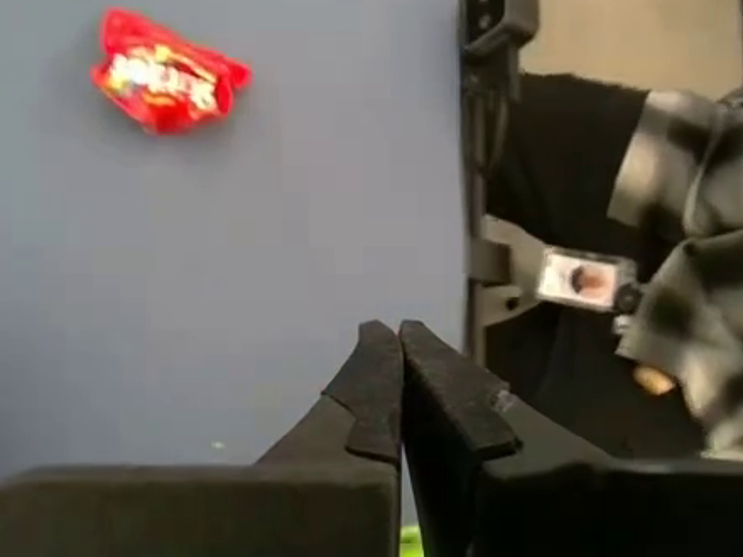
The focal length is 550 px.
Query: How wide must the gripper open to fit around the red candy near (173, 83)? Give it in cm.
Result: 6.4
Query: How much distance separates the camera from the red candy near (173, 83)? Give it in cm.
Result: 27.3
